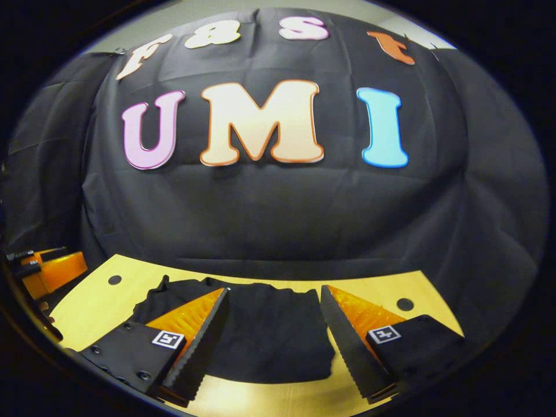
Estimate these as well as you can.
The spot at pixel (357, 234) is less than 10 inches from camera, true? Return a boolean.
false
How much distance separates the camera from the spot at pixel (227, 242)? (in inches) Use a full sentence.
The spot at pixel (227, 242) appears at a camera distance of 23.7 inches.
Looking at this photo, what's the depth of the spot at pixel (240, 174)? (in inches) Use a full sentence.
The spot at pixel (240, 174) lies at roughly 21.2 inches from the camera.
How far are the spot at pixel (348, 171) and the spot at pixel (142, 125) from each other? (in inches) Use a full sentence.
The spot at pixel (348, 171) and the spot at pixel (142, 125) sit about 27.7 inches from each other.
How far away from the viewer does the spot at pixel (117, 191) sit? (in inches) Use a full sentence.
Seen from the camera, the spot at pixel (117, 191) lies at a depth of 21.5 inches.
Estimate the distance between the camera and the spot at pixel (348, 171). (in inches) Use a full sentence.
The estimated depth of the spot at pixel (348, 171) from the camera is 20.3 inches.
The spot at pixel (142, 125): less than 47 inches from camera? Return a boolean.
true
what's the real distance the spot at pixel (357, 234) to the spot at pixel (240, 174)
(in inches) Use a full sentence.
The 3D distance between the spot at pixel (357, 234) and the spot at pixel (240, 174) comes to 16.7 inches.
